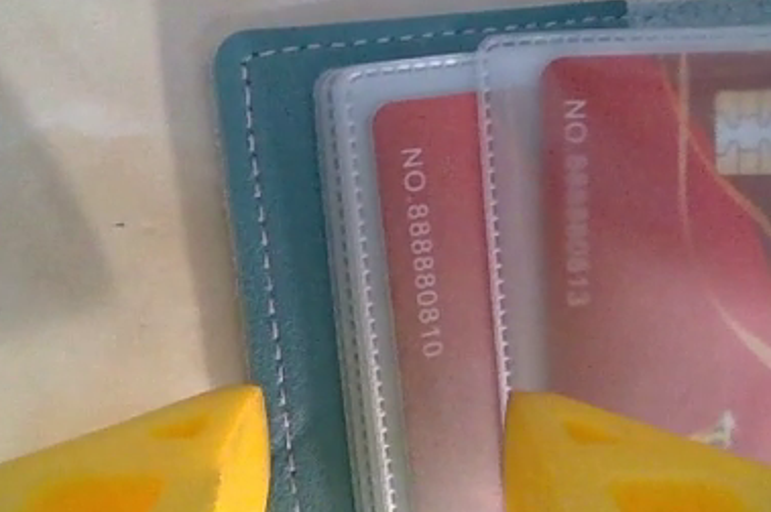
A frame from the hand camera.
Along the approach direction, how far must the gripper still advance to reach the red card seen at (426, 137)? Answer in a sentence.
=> Counting only the direction the gripper points, the red card seen at (426, 137) is ahead of the jaw tips by 0.8 inches.
